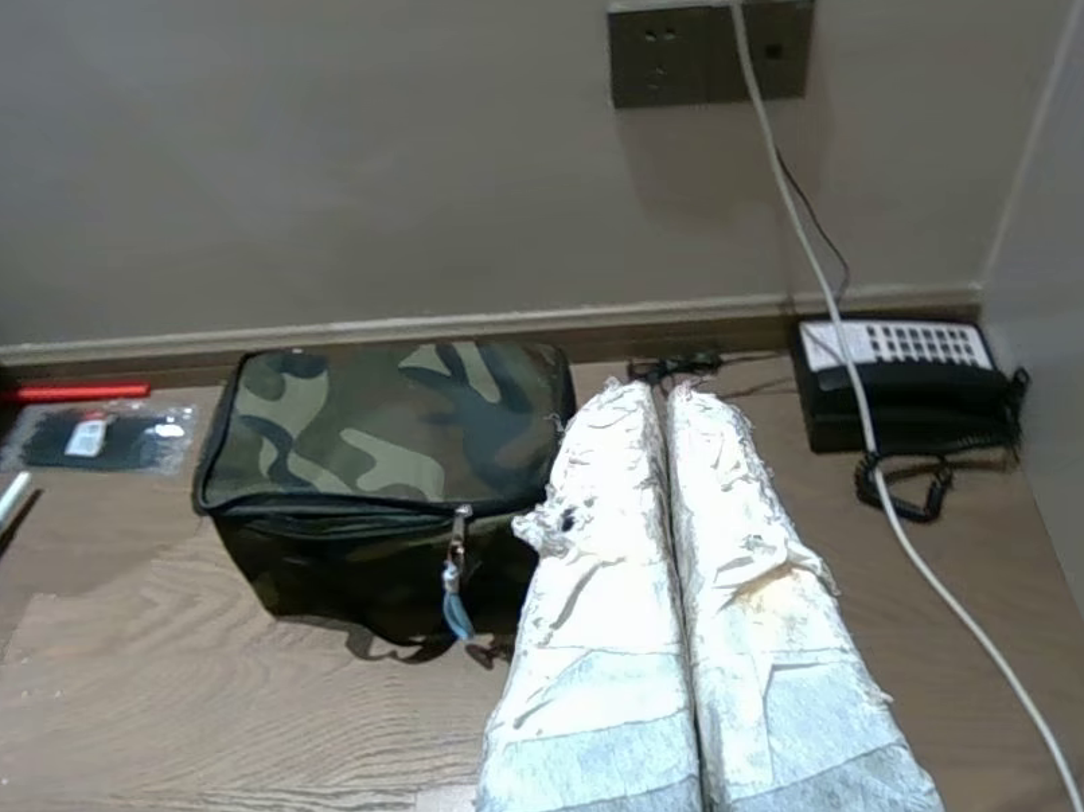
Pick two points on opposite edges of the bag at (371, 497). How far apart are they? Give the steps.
Physical size ≈ 26.1 cm
Opposite edges: (343, 619), (408, 343)
Size in the image = √((408 - 343)² + (619 - 343)²) = 284 px
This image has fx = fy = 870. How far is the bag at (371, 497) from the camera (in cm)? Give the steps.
Depth = focal length · physical size / size in the image = 870 · 26.1 / 284 = 80.0 cm
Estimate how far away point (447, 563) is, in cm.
71.9
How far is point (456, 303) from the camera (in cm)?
96.8
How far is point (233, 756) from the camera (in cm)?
76.4
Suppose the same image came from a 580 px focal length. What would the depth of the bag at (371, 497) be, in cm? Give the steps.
Depth = focal length · physical size / size in the image = 580 · 26.1 / 284 = 53.3 cm
